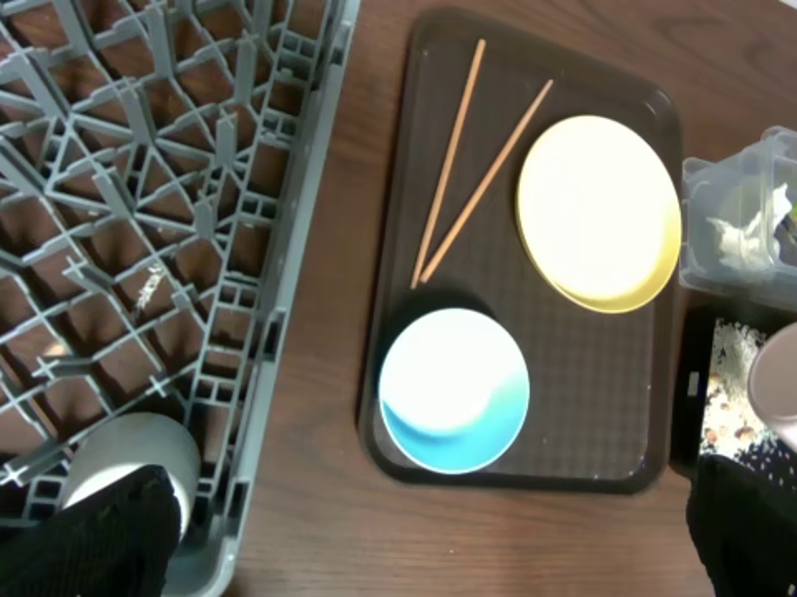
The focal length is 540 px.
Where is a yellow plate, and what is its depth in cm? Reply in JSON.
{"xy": [598, 214], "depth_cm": 52.0}
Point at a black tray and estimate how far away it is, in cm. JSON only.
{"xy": [591, 441], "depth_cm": 49.3}
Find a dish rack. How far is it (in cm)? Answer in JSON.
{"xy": [112, 125], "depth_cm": 36.6}
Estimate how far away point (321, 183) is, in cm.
43.2
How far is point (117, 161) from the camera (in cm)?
37.0
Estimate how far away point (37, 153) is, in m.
0.354
